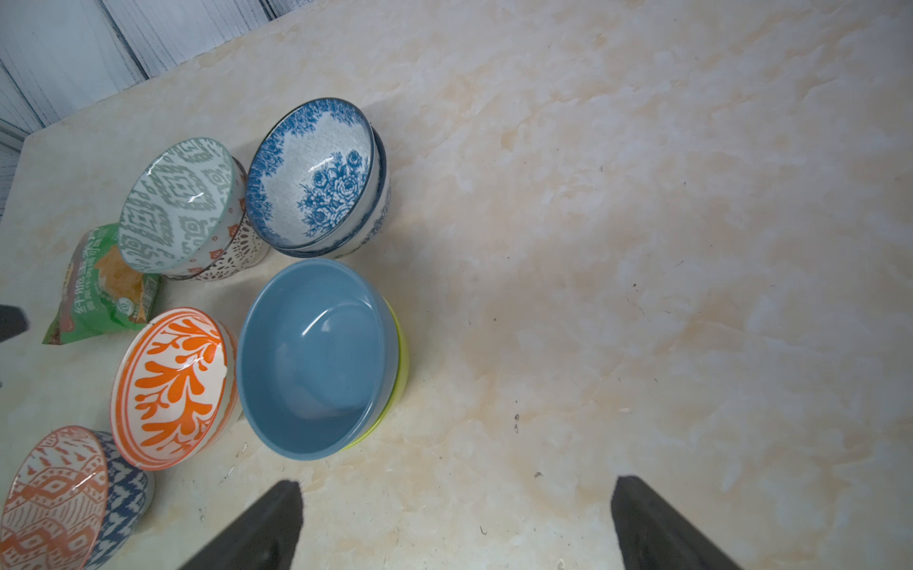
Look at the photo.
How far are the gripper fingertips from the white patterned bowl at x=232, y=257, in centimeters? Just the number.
27.2
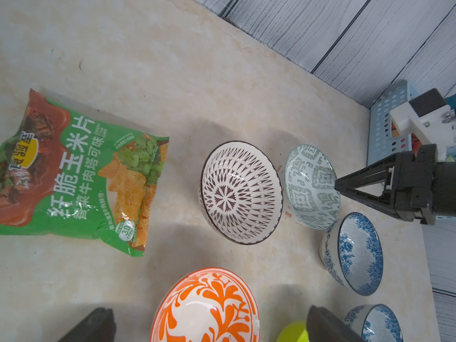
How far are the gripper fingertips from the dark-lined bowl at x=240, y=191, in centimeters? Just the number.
18.5
